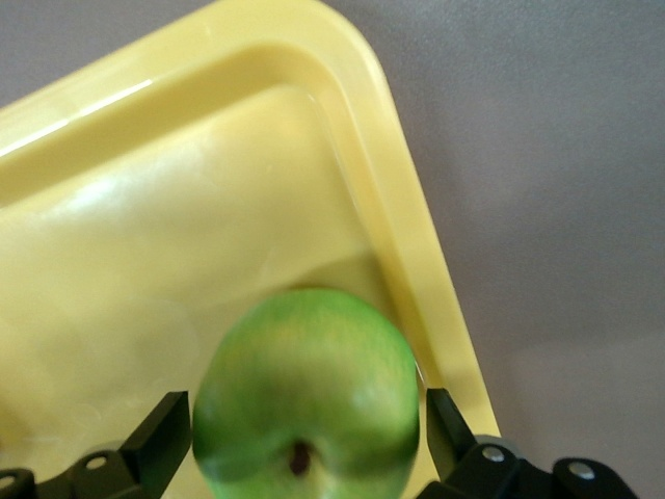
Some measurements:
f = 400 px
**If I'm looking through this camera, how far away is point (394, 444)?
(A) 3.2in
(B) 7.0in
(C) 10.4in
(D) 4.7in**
D

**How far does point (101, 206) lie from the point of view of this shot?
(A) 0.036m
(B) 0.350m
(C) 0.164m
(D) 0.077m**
C

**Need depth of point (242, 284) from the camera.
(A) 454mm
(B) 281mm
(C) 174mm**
C

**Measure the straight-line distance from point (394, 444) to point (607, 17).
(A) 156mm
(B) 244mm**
A

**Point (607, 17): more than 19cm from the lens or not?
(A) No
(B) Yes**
A

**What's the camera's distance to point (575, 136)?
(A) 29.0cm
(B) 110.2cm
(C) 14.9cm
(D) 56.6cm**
C

